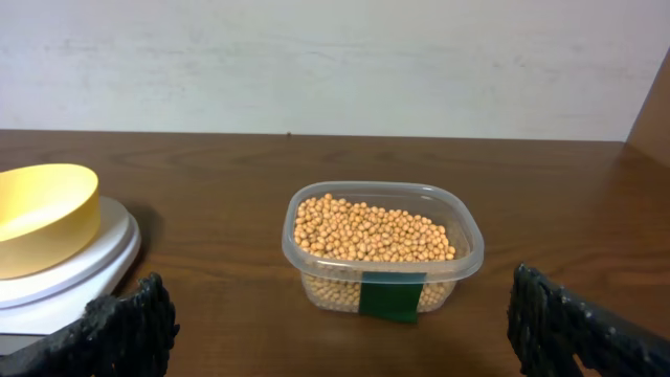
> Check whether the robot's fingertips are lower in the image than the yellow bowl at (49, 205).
yes
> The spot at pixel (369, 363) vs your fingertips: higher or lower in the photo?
lower
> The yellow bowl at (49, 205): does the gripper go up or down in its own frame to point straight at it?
down
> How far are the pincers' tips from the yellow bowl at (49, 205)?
360 mm
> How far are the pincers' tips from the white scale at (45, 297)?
289 mm
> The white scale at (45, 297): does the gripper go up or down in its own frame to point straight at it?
down
